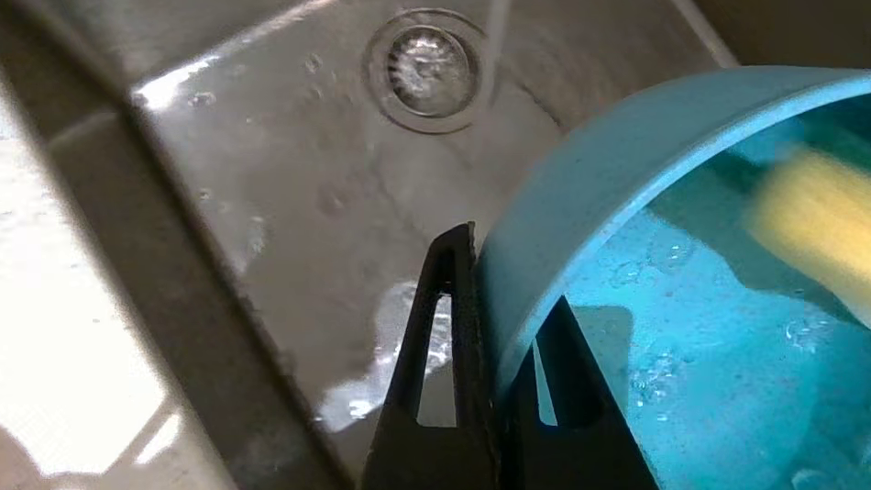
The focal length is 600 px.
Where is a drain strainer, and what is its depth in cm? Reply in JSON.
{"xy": [420, 53], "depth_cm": 48.3}
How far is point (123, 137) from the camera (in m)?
0.383
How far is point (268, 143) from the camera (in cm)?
45.5
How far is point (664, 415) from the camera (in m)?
0.158
